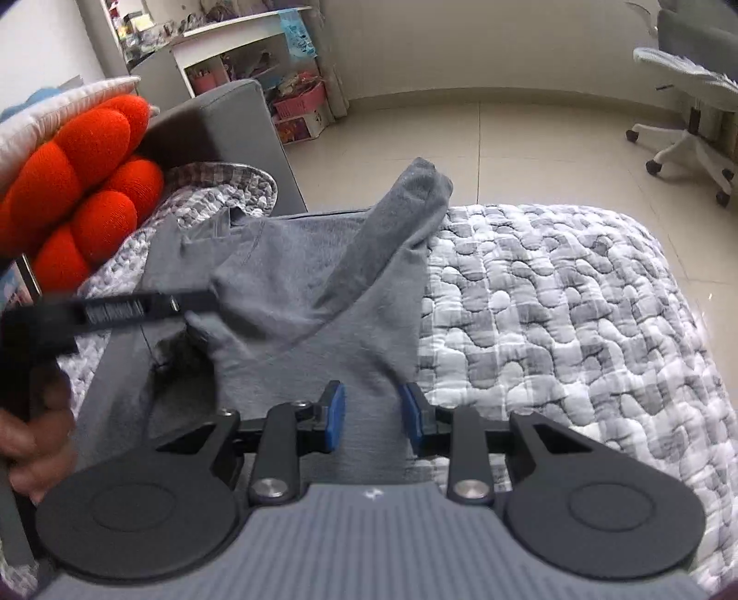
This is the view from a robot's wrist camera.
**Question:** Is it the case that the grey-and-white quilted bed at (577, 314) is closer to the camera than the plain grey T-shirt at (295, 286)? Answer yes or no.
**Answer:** yes

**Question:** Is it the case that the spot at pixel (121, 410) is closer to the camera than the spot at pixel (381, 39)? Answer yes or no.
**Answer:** yes

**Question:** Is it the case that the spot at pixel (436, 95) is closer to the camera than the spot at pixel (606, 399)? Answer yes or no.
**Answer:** no

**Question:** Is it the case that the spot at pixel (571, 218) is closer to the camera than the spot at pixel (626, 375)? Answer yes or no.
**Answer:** no

